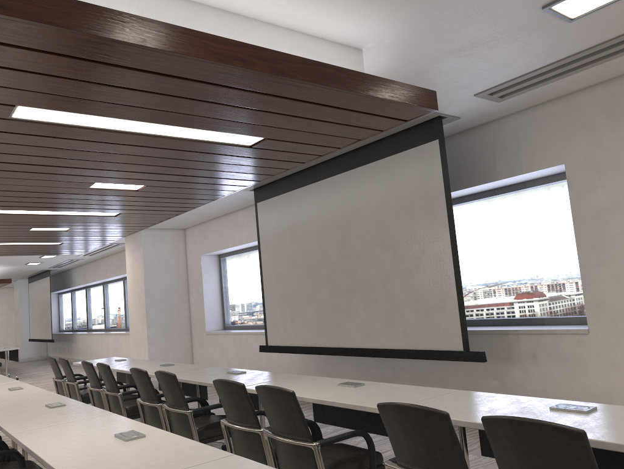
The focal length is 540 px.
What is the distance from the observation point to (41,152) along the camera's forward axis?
3.48 metres

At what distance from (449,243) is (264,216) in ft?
9.98

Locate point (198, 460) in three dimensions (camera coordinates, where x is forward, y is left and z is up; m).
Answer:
(2.20, 0.46, -0.91)

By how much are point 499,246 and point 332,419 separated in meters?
2.77

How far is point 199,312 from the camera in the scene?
10.2m

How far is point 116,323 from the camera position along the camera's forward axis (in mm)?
15068

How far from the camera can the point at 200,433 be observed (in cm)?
409

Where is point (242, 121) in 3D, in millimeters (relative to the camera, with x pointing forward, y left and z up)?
(3237, 416, 672)

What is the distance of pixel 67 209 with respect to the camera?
17.7 feet

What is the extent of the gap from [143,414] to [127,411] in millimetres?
607

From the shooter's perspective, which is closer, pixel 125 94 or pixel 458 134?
pixel 125 94

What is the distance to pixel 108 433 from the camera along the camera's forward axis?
2.85m

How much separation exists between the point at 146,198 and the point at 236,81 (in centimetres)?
283

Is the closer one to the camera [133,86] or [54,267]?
[133,86]

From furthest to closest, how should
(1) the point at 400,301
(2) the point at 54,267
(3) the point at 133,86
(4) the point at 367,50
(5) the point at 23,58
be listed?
(2) the point at 54,267
(1) the point at 400,301
(4) the point at 367,50
(3) the point at 133,86
(5) the point at 23,58

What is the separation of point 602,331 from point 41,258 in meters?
12.8

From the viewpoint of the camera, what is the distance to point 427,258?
511 cm

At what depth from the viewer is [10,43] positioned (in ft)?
6.86

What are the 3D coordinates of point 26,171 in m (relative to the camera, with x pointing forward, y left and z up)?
(3.88, 2.05, 0.45)

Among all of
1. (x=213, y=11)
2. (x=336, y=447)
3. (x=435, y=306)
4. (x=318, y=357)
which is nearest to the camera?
(x=213, y=11)

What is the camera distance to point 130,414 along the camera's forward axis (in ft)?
17.3

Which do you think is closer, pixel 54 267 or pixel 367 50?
pixel 367 50

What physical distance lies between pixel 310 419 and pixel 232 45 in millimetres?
4843
